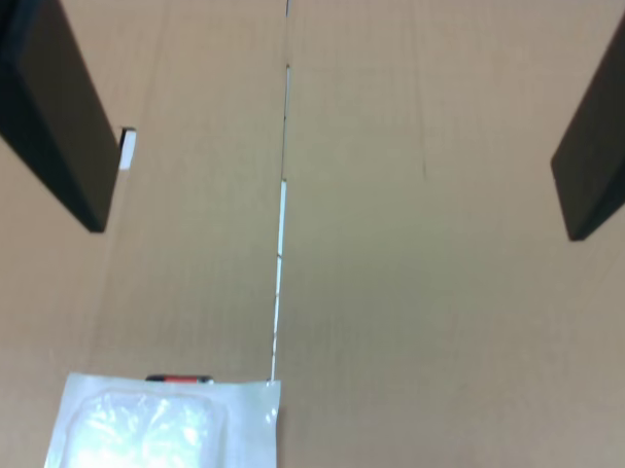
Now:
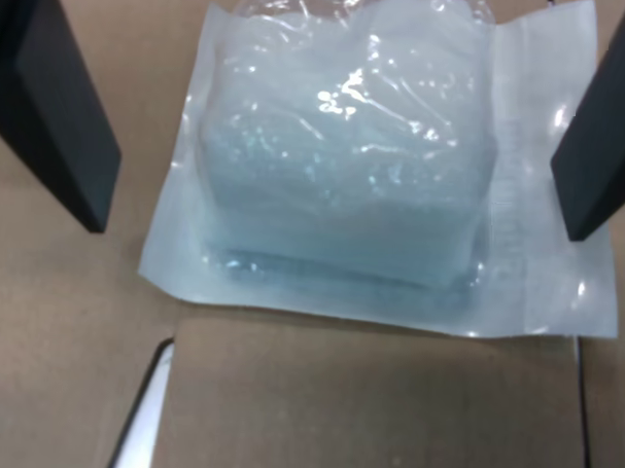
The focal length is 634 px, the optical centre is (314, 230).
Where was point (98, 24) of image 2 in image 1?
[2, 369]
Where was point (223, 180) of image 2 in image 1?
out of view
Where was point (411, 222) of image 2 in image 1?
out of view
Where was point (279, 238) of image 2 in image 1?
out of view
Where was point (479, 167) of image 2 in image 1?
out of view
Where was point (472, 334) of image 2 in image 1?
out of view
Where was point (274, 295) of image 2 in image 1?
out of view
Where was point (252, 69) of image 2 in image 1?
[85, 453]
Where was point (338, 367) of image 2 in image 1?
out of view
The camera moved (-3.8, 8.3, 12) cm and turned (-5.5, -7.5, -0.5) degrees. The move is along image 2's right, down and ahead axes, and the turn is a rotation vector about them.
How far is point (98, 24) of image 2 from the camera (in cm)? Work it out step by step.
In image 1: (2, 369)
Lens distortion: small
Corrected for the turn = (2, 369) rotated by (5.5, 7.5, 0.5) degrees = (102, 299)
Parallax in y = 299 - 24 = 275 px
Pixels from centre = 299 - 230 = 69 px
Depth = (focal length · move down - pixels from centre · move ahead) / parallax = (634 · 8.3 - 69 · 12) / 275 = (5262.2 - 828) / 275 = 4434.2 / 275 = 16.1 cm
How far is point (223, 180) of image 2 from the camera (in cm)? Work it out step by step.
In image 1: out of view, so can't triangulate
Depth ≈ 11.3 cm
